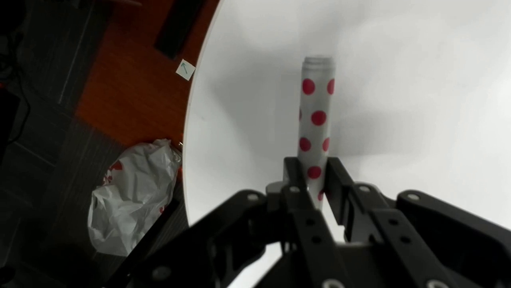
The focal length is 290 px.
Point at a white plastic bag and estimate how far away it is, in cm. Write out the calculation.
Location: (132, 198)
Edge pixels: (94, 247), (169, 142)
Span in pixels = √((169 − 94)² + (247 − 142)²) = 129 px
Physical span ≈ 39.9 cm
Distance from the camera = focal length × physical span ÷ span in pixels = 290 × 39.9 ÷ 129 = 89.7 cm
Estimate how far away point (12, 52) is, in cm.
100.6
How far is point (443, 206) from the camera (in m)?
0.114
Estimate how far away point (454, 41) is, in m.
0.171
